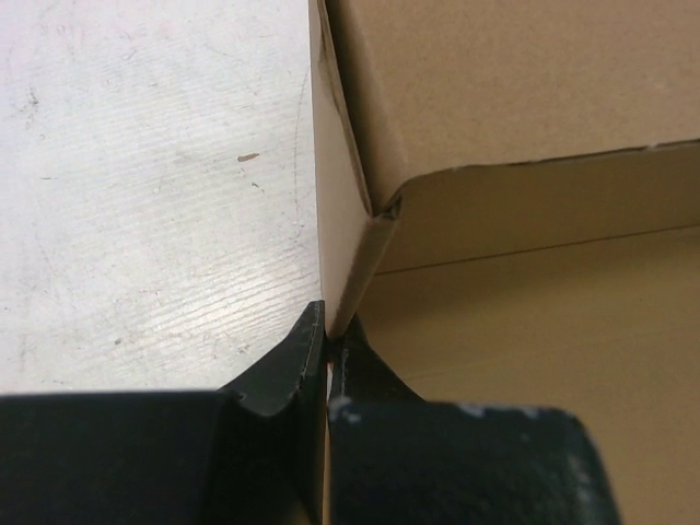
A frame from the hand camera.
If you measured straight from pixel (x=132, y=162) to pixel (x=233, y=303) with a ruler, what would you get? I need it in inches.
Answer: Best guess: 3.9 inches.
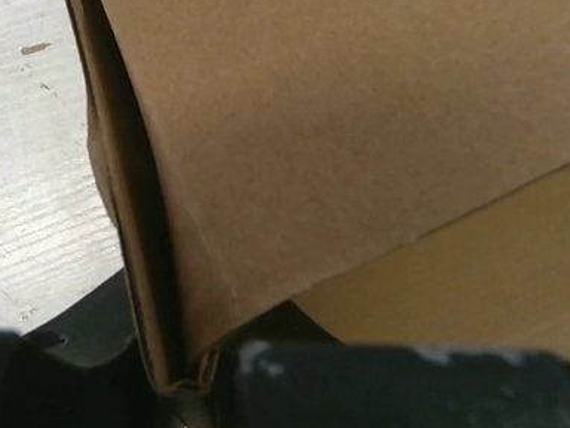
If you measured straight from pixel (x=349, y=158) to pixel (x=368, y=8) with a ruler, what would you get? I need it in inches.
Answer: Best guess: 1.1 inches.
